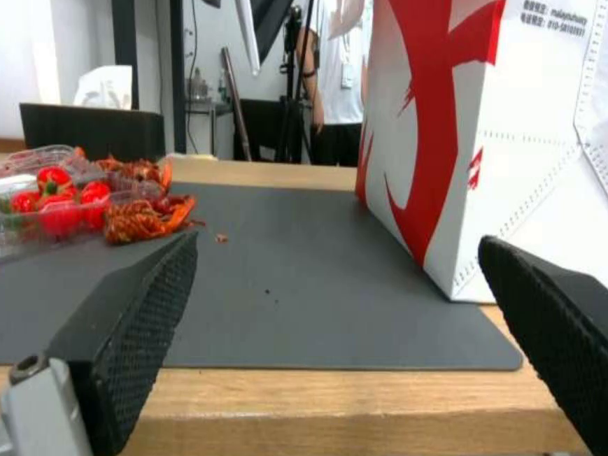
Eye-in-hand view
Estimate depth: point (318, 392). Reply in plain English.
The z-distance from the camera to point (318, 392) is 16.1 centimeters.
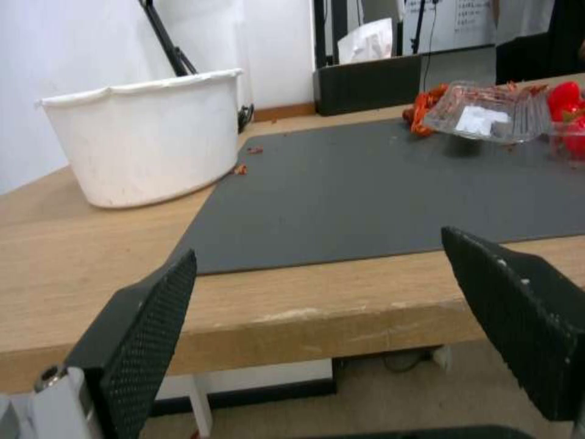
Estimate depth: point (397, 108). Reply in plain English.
The z-distance from the camera to point (397, 108) is 66.0 centimeters.
